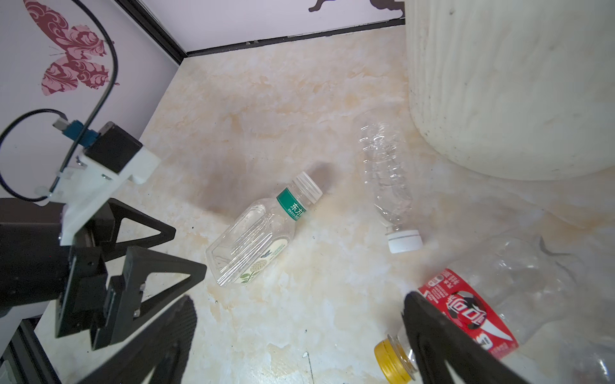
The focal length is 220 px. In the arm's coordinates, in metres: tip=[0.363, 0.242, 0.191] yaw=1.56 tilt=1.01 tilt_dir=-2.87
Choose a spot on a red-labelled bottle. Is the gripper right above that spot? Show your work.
Red-labelled bottle: at (465, 313)
Spot straight below the gripper: (360, 302)
Offset right in the picture ≈ 0.083 m
Offset up in the picture ≈ -0.006 m
Picture right, in the arm's axes = (cos(yaw), sin(yaw)) = (cos(1.56), sin(1.56)) = (0.011, 1.000)
Picture up, in the arm's axes = (-sin(yaw), cos(yaw)) = (-1.000, 0.011)
Move = offset right · picture right + offset up · picture up = 0.083 · (0.011, 1.000) + (-0.006) · (-1.000, 0.011) = (0.007, 0.083) m
New position = tip + move = (0.363, 0.242) + (0.007, 0.083) = (0.370, 0.325) m
Distance to move = √(0.007² + 0.083²) = 0.083 m
Lined up (within 0.02 m)? 0.083 ≥ 0.02, so no
